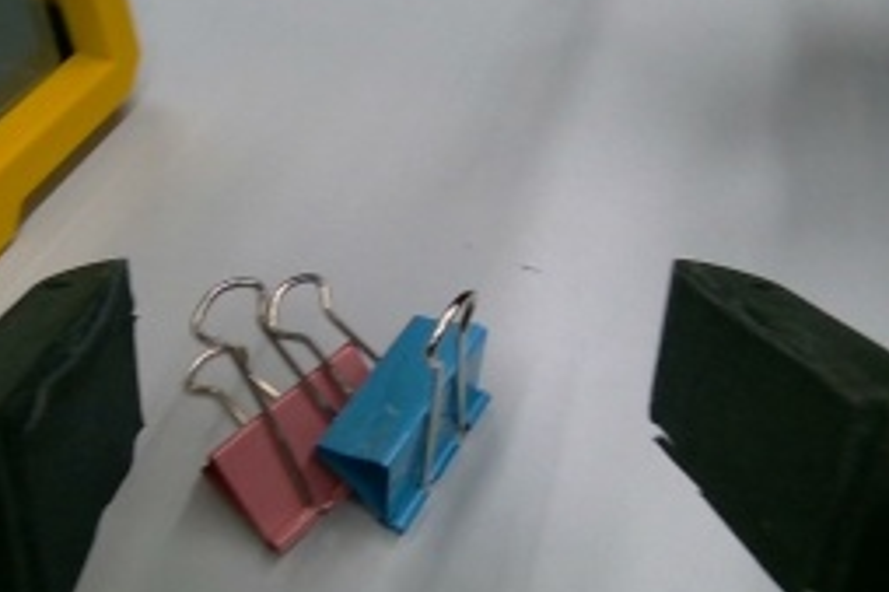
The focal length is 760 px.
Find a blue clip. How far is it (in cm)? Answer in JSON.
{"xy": [390, 443], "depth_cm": 15.2}
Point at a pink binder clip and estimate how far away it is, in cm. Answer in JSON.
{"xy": [281, 488], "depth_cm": 16.4}
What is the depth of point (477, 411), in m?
0.18
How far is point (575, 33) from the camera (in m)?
0.29
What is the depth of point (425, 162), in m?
0.25
